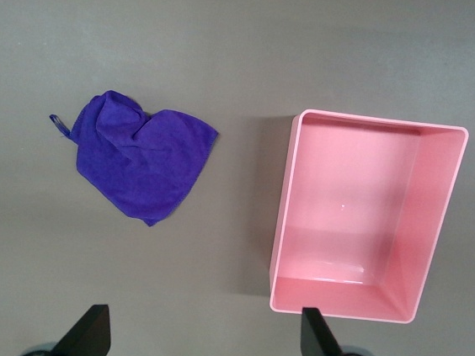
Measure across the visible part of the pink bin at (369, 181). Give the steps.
Physical size ≈ 33.5 cm
Edge pixels: (351, 317), (381, 118)
Apparent size = √((381 − 351)² + (317 − 118)²) = 201 px
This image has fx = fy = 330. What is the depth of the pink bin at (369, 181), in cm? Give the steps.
Depth = focal length × physical size ÷ apparent size = 330 × 33.5 ÷ 201 = 55.0 cm
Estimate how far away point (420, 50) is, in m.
0.522
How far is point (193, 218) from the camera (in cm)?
60.1
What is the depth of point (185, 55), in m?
0.527
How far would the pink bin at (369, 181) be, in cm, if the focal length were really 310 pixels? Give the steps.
Depth = focal length × physical size ÷ apparent size = 310 × 33.5 ÷ 201 = 51.7 cm
